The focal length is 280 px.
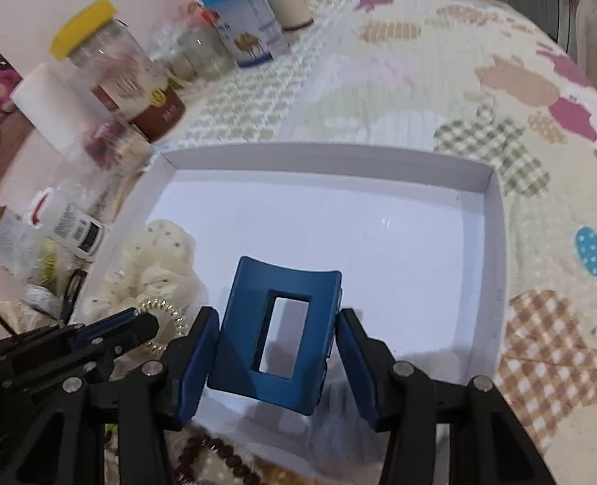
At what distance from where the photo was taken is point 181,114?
0.400 m

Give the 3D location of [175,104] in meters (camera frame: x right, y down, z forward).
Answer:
(-0.196, -0.226, 0.385)

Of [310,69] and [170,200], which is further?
[310,69]

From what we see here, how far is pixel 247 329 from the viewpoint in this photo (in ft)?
0.403

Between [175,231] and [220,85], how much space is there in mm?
315

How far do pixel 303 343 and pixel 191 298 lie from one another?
118 millimetres

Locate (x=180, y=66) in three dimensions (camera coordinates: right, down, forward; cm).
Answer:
(-21.7, -33.6, 42.2)

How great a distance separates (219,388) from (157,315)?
0.092 metres

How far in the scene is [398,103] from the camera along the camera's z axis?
256mm

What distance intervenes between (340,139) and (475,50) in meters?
0.281

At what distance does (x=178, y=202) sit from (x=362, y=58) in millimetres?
307

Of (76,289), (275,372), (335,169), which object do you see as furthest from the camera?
(76,289)

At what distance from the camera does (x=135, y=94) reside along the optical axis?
0.320 metres

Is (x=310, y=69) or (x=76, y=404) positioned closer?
(x=76, y=404)

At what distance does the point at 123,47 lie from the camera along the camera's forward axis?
0.880 feet

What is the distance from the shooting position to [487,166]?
0.523 ft

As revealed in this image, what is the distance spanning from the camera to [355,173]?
8.72 inches

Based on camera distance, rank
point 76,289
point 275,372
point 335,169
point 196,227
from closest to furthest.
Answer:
point 275,372
point 335,169
point 196,227
point 76,289

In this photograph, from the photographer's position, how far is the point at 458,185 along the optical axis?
18.6 cm

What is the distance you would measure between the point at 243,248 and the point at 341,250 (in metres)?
0.079

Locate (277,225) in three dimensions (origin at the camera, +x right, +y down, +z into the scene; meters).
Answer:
(-0.017, -0.014, 0.224)

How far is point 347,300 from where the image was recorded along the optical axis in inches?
7.05

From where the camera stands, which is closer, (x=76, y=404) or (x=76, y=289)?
(x=76, y=404)
